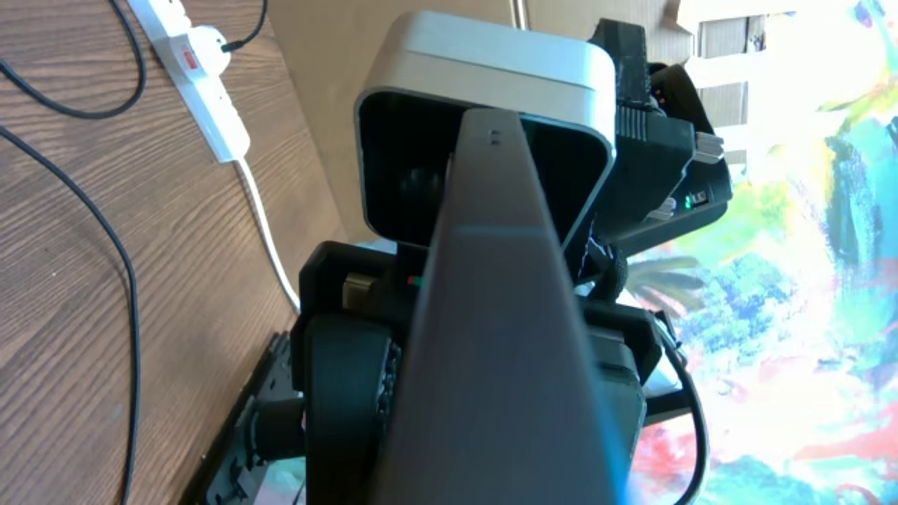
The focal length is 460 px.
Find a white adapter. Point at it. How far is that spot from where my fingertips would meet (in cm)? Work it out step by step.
Where the fingertips would meet: at (445, 414), depth ≈ 9.5 cm
White adapter: at (188, 44), depth ≈ 48.1 cm
Forward = object depth − fingertip depth = 48.1 − 9.5 = 38.6 cm
Right of the fingertips ≈ -27.7 cm
Down from the fingertips ≈ -25.7 cm
Straight-line distance = √(forward² + right² + down²) = √(38.6² + (-27.7)² + (-25.7)²) = 54.0 cm
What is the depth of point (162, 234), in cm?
45.4
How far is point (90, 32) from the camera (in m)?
0.410
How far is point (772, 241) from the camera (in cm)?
103.9
